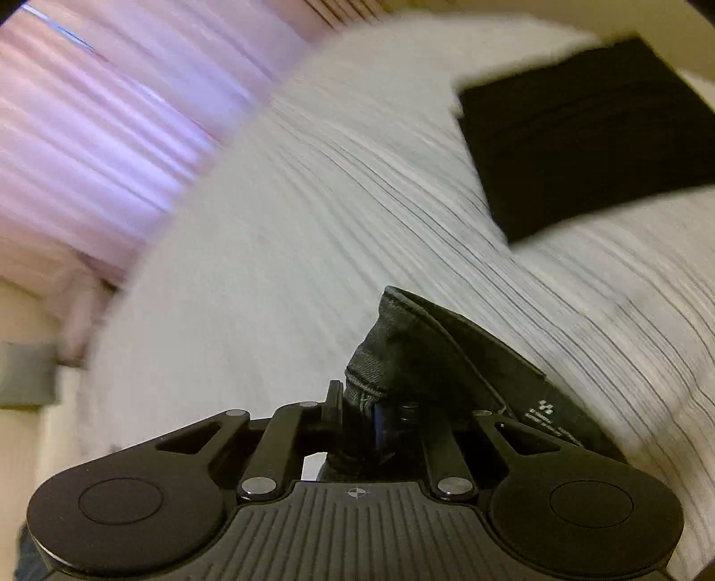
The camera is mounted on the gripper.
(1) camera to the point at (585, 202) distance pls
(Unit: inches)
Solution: 10
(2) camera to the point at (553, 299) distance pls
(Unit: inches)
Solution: 10
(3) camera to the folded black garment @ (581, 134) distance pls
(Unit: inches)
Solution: 10
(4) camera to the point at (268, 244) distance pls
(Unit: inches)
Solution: 23
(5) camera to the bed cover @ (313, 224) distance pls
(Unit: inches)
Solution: 21
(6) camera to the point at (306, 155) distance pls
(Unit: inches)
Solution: 24
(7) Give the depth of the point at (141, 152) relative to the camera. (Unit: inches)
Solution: 46
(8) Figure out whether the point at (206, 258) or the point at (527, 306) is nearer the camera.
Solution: point at (527, 306)
